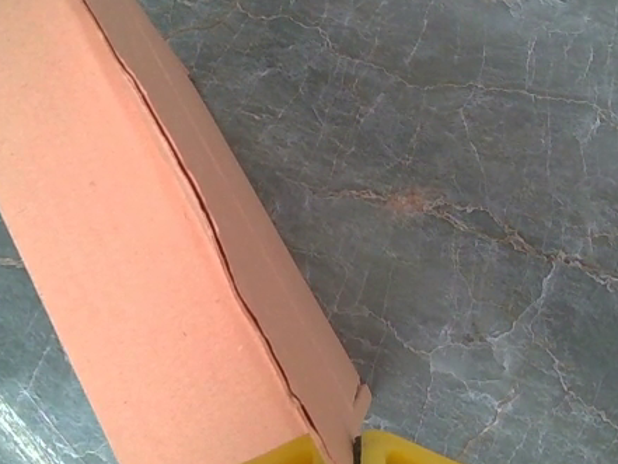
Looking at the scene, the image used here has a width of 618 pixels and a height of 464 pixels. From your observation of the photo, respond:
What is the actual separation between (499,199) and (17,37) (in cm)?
16.5

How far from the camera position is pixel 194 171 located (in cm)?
11.5

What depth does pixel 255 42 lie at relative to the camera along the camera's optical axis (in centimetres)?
23.7

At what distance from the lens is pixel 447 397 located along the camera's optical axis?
7.80 inches

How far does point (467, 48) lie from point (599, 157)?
70 millimetres

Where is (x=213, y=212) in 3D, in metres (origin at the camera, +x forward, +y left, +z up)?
(0.113, 0.019, 0.004)

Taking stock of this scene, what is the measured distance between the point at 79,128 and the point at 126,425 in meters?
0.06

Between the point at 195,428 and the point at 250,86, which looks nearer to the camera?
the point at 195,428

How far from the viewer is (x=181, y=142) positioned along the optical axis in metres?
0.12

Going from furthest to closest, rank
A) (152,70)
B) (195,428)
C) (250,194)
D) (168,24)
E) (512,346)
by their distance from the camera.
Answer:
(168,24)
(250,194)
(512,346)
(152,70)
(195,428)

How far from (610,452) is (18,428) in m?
0.22

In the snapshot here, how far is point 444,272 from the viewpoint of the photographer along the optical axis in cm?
20.8

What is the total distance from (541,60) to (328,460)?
0.655 ft

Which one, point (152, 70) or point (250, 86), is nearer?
point (152, 70)

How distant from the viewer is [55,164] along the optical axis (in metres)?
0.12

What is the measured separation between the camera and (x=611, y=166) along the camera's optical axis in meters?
0.21

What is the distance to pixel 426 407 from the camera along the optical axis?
0.651 ft

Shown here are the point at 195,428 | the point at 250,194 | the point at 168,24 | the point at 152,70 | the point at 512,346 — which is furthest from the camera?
the point at 168,24

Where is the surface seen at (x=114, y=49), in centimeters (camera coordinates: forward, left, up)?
(12.1, 4.1, 3.9)

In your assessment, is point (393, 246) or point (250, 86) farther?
point (250, 86)

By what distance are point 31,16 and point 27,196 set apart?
40 mm

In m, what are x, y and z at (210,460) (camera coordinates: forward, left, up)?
(0.104, 0.019, -0.043)

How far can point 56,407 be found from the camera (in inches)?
8.47
